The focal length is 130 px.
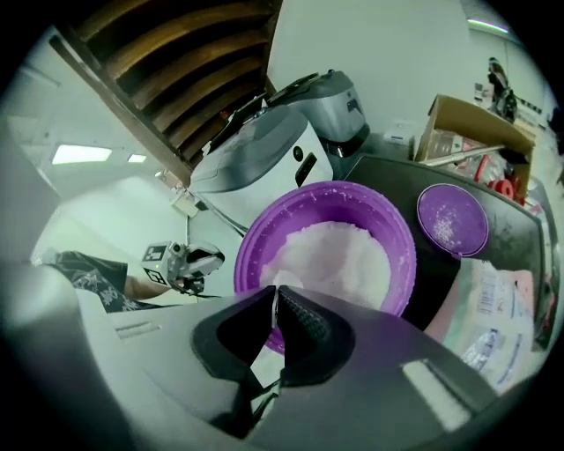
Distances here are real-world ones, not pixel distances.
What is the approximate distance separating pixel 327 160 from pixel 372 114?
74.3 cm

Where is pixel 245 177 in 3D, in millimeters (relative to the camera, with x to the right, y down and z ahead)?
(-97, -123, 350)

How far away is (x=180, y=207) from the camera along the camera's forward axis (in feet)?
9.613

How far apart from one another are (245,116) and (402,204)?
1.606ft

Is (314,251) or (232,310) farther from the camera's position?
(314,251)

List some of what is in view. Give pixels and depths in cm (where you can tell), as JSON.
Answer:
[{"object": "purple lid", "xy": [452, 220]}, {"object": "white powder", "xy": [339, 256], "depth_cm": 16.2}]

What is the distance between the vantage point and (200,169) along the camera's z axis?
1.494 feet

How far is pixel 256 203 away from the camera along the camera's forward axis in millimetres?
400

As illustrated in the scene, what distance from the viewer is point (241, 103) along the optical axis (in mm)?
1171

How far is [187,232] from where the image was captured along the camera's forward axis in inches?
114.70

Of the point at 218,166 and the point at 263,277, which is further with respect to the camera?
the point at 218,166

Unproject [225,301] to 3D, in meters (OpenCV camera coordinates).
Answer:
(-0.035, 0.050, 0.073)

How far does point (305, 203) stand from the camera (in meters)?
0.173

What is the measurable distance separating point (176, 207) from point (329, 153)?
12.047ft

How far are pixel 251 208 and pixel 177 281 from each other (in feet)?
0.938

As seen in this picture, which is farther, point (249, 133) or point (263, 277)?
point (249, 133)

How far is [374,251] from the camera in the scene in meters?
0.137

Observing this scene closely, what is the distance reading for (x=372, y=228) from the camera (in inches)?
5.46
